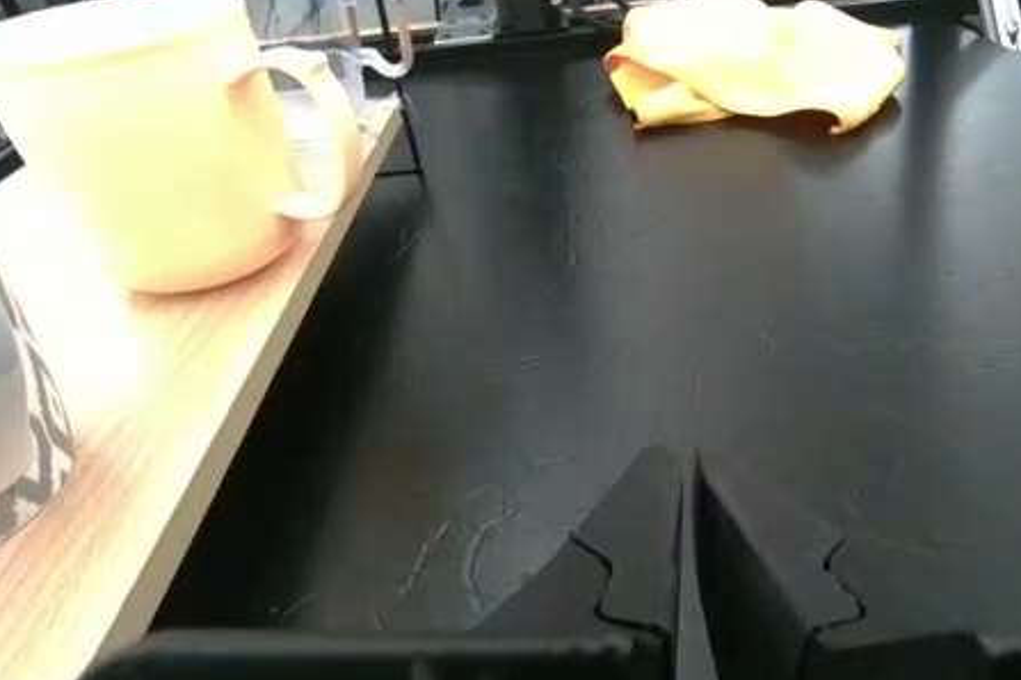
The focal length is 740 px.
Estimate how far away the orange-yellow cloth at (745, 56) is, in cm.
48.9
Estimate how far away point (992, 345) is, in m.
0.273
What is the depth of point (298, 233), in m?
0.302
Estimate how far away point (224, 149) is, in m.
0.244
